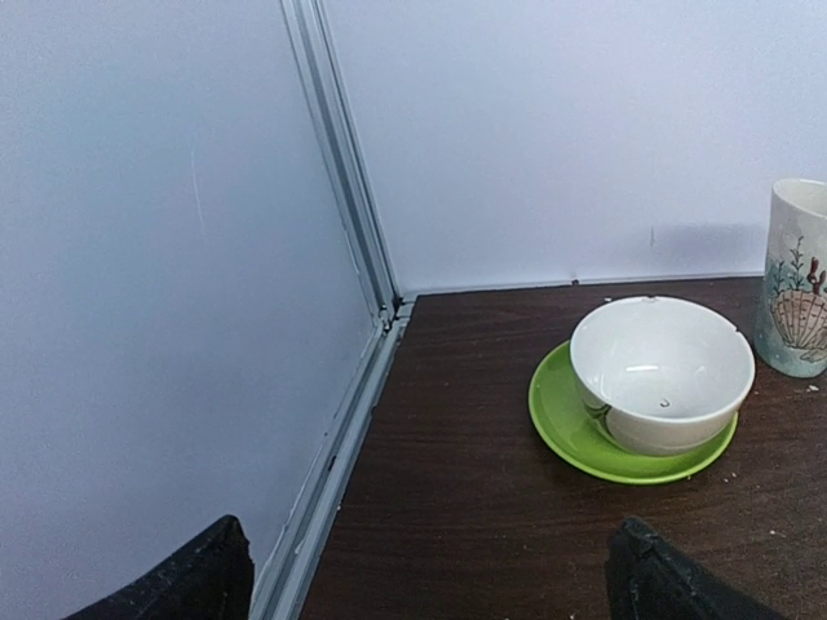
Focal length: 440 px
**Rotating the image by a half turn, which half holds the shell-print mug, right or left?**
Left.

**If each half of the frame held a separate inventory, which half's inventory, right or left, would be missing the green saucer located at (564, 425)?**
Left.

